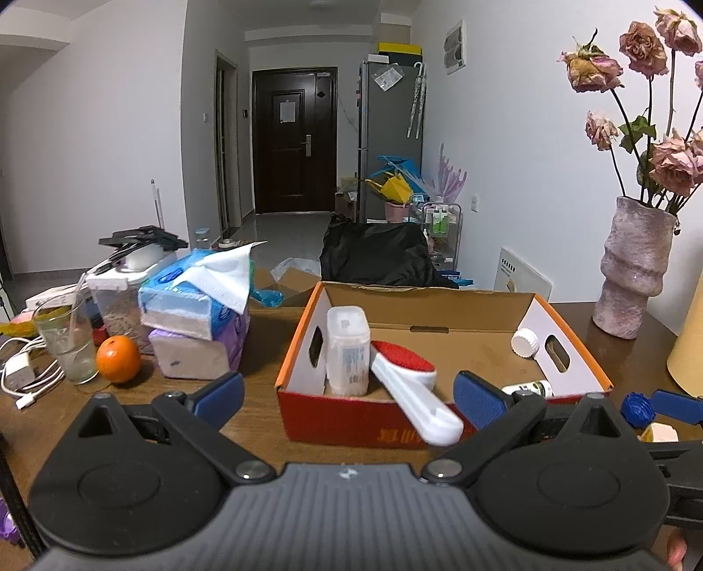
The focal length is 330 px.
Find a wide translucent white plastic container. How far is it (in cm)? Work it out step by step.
Location: (347, 326)
Edge pixels: (327, 350), (369, 351)
Size in pixels = sqrt((369 - 327)^2 + (351 - 350)^2) = 42 px
Real size: about 4.1 cm
Depth = focal length * real size / size in pixels = 330 * 4.1 / 42 = 32.2 cm
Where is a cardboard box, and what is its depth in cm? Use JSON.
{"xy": [457, 330], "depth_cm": 46.6}
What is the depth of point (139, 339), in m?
0.378
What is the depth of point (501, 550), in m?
0.035
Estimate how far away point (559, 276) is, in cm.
97.8
